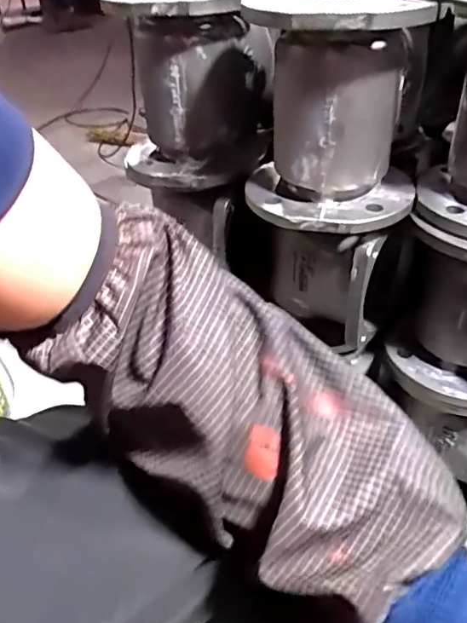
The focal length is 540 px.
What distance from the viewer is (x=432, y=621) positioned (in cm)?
22.8

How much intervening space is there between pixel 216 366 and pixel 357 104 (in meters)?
0.338

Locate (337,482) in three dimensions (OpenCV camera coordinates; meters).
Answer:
(0.047, 0.078, 0.249)

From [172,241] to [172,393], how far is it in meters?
0.071

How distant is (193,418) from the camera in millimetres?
244

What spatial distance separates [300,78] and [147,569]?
0.420 metres

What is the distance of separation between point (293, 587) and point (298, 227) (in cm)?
36.7

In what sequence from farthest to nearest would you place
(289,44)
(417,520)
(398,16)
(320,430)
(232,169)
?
(232,169), (289,44), (398,16), (320,430), (417,520)

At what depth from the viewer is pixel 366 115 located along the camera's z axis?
491mm

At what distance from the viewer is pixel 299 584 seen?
0.235m

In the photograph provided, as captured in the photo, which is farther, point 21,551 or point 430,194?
point 430,194

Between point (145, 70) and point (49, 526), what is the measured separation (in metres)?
0.491

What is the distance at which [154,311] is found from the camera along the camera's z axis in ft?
0.823

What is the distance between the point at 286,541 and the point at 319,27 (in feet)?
1.291

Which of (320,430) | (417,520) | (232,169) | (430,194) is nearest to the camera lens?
(417,520)

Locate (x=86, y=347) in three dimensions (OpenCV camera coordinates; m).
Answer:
(-0.064, 0.016, 0.235)

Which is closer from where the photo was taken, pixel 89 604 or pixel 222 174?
pixel 89 604

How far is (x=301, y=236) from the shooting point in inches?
24.43

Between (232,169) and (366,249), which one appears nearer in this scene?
(366,249)

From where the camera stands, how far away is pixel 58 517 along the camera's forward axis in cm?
28.6

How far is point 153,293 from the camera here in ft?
0.815

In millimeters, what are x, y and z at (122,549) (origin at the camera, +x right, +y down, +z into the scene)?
(-57, 122, 281)

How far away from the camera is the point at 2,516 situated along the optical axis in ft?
0.960
